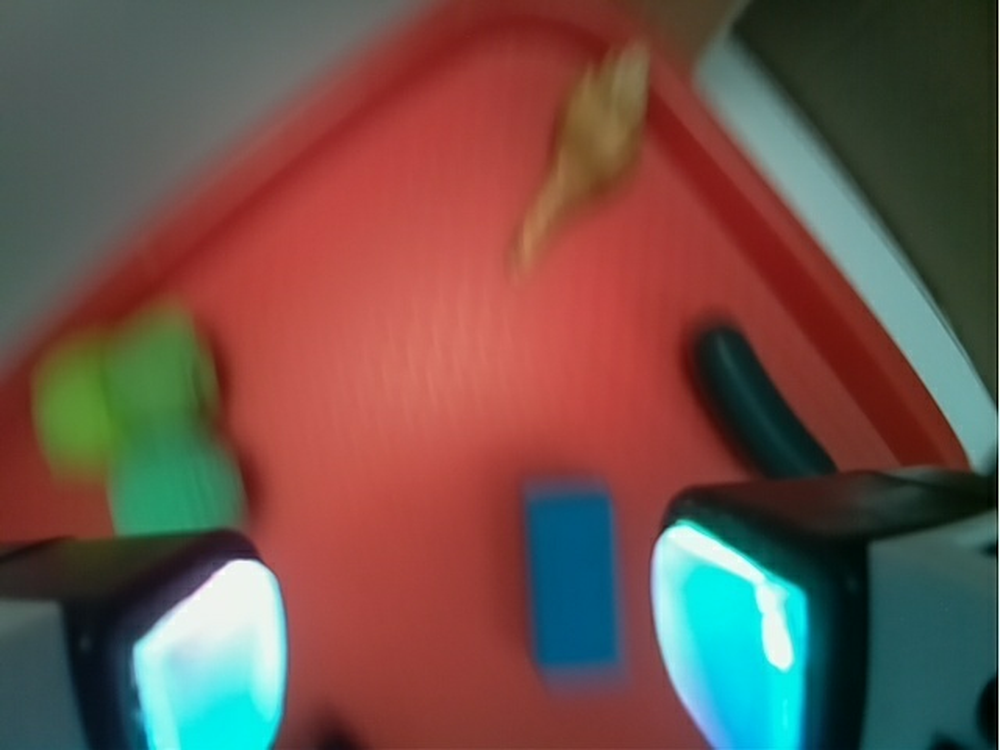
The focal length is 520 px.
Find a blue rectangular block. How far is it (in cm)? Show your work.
Location: (571, 519)
Endpoints: (568, 484), (578, 675)
Size in the image = sqrt((578 - 568)^2 + (675 - 484)^2) = 191 px
True size: about 6.7 cm
Distance from the camera = focal length * true size / size in the image = 520 * 6.7 / 191 = 18.2 cm
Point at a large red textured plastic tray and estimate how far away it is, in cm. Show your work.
Location: (400, 382)
Endpoints: (289, 624), (738, 153)
Size in the image = sqrt((738 - 289)^2 + (624 - 153)^2) = 651 px
True size: about 23.7 cm
Distance from the camera = focal length * true size / size in the image = 520 * 23.7 / 651 = 18.9 cm
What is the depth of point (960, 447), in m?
0.184
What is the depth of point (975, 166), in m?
0.152
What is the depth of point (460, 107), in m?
0.197
